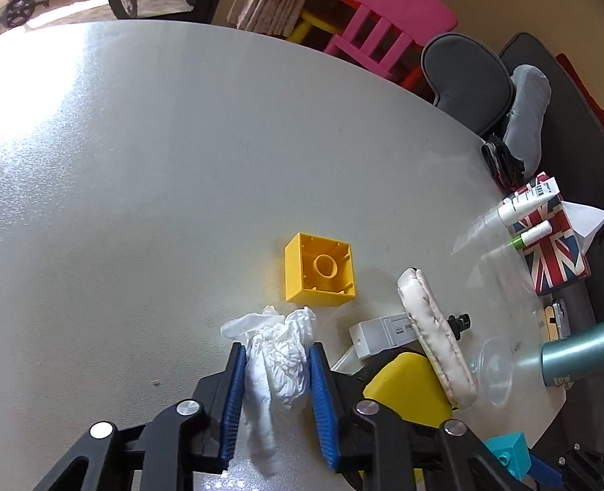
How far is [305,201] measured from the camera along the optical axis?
0.192m

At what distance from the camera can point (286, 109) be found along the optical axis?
0.768 feet

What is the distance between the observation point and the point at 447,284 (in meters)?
0.225

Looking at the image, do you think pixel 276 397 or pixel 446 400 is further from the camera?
pixel 446 400

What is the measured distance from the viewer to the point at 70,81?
0.157 metres

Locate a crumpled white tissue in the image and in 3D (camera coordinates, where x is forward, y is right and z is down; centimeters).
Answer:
(281, 368), at (10.3, -0.7, 4.7)

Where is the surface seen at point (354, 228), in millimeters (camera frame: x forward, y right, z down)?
(201, 37, -13)

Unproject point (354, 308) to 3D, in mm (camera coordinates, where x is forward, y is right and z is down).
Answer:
(171, 32, 38)

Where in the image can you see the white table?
(86, 199)

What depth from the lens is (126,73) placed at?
18.4cm

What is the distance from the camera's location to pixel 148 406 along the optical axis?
100 mm

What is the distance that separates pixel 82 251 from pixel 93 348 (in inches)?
1.98

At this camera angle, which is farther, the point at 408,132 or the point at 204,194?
the point at 408,132

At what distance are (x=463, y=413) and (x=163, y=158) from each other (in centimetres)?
28.5

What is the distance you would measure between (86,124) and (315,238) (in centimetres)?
17.6

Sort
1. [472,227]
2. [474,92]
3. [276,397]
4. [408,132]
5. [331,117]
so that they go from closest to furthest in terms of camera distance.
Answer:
[276,397]
[331,117]
[472,227]
[408,132]
[474,92]

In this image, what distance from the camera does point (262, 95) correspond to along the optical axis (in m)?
0.232

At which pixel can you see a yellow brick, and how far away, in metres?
(320, 269), 0.153 metres

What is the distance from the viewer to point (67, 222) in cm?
11.8

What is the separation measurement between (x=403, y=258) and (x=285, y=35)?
4.281 feet
